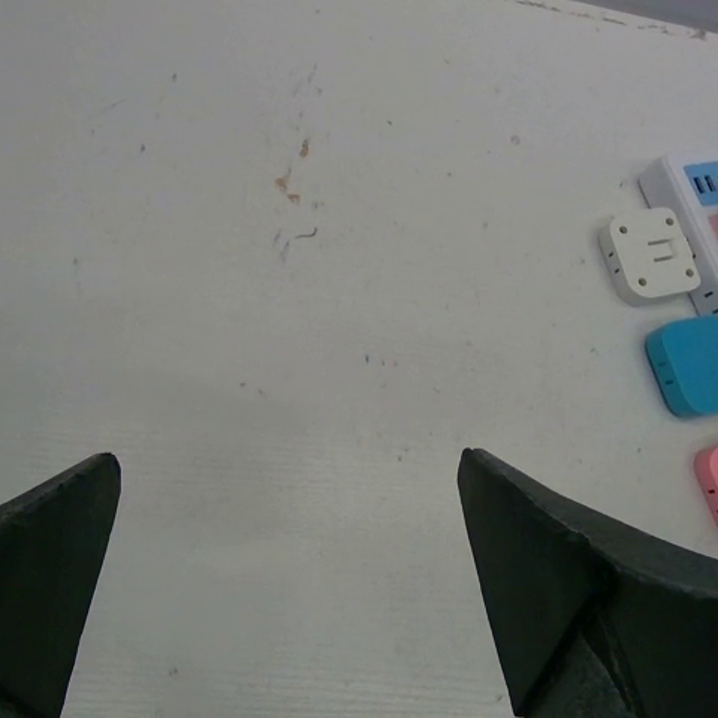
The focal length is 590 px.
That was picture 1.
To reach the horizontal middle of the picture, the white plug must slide left.
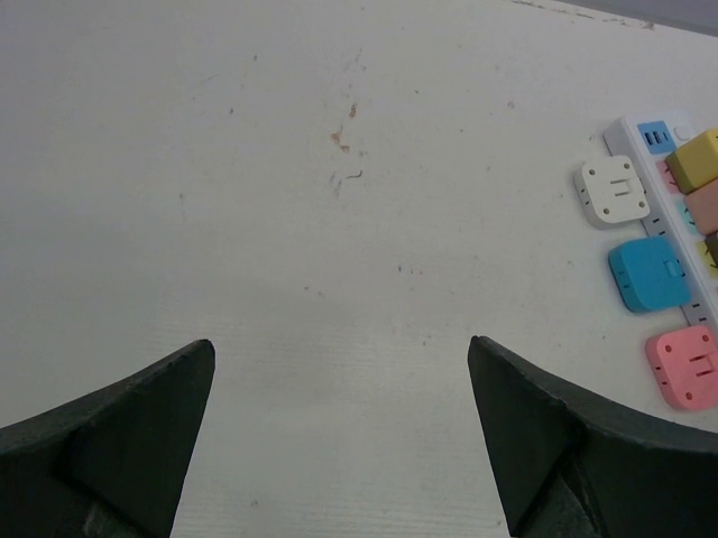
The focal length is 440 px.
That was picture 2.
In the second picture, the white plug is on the right.
